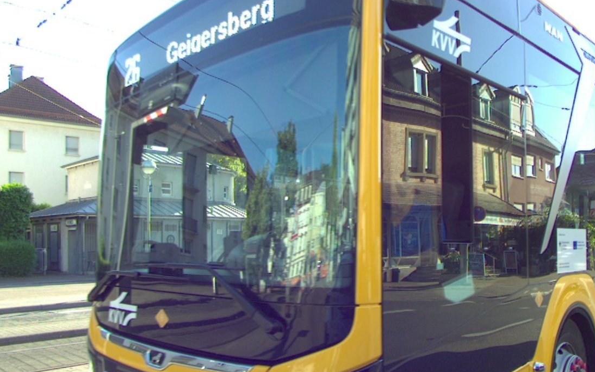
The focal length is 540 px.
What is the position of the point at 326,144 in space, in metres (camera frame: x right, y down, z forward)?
(0.28, -0.39, 5.52)

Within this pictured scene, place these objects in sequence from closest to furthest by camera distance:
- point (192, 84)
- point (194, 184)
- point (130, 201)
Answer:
point (192, 84) < point (130, 201) < point (194, 184)

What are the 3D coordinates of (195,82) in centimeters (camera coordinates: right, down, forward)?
(-59, -57, 313)

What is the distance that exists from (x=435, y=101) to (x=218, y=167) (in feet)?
6.44

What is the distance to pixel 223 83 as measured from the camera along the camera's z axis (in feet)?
10.2

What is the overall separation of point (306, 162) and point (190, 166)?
1.02m

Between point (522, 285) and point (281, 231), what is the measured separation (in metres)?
1.58

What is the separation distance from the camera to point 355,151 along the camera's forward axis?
7.35 ft

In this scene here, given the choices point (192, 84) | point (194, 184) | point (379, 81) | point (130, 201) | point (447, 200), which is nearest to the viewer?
point (379, 81)

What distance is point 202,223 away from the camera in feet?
15.2

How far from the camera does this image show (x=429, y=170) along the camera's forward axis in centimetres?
355

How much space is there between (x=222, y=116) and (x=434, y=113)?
5.34 feet

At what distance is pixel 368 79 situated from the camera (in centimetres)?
232

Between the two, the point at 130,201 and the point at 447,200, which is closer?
the point at 447,200

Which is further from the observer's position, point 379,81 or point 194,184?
point 194,184

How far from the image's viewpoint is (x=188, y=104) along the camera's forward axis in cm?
334

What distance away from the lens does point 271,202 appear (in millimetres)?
3597

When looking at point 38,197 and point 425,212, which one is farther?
point 38,197

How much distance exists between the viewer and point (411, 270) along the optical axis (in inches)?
125

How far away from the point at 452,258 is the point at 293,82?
1300 mm

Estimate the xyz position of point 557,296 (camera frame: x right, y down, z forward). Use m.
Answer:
(1.76, 0.72, 3.74)

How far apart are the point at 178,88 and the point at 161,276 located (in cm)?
102

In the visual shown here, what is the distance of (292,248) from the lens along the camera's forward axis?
251 centimetres
